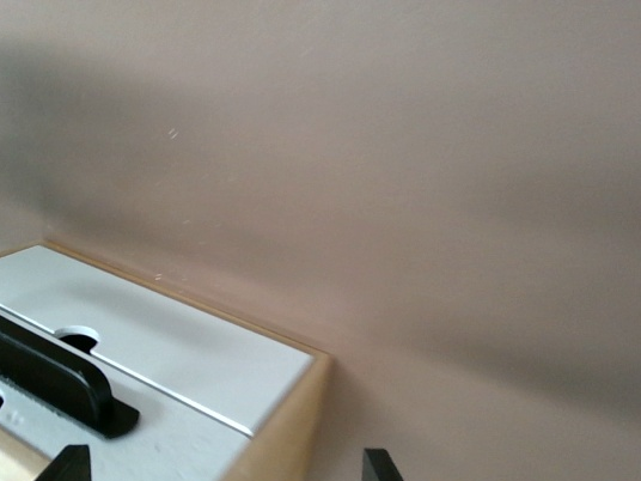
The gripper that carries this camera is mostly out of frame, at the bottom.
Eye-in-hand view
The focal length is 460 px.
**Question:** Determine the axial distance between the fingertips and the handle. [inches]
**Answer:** 5.1 inches

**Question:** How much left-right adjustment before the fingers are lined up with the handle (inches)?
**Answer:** Left: 5.2 inches

